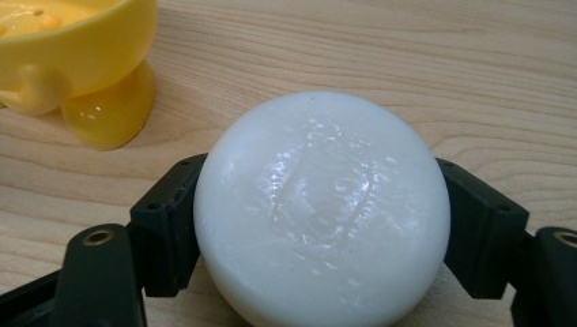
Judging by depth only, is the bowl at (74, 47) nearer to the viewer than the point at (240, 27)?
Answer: Yes.
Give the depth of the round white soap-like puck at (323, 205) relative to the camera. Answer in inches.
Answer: 2.6 inches.
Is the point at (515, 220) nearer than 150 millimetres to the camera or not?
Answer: Yes.
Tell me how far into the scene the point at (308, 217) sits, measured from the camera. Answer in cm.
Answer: 6.6 centimetres.
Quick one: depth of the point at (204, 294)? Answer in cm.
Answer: 9.4 centimetres.
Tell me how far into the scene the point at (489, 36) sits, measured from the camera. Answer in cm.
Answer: 14.9 centimetres.
